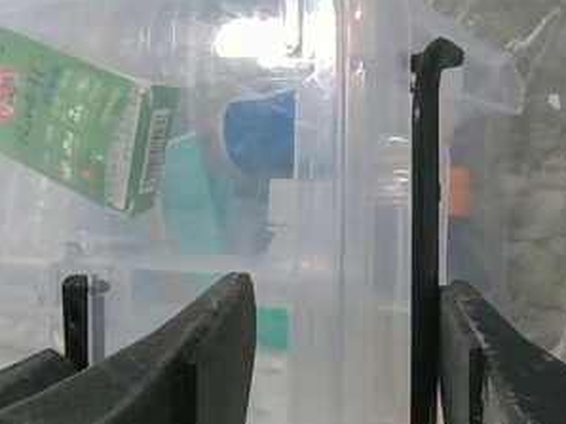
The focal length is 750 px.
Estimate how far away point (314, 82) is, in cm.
15.1
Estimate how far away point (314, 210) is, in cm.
15.0
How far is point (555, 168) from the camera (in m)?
0.255
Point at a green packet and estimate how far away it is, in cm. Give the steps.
Location: (78, 122)
Edges: (54, 179), (93, 65)
Apparent size = √((93 - 54)² + (179 - 65)²) = 120 px
Real size ≈ 3.1 cm
Depth = focal length × real size / apparent size = 750 × 3.1 / 120 = 19.4 cm
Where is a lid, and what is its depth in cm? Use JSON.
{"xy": [158, 109], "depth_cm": 17.3}
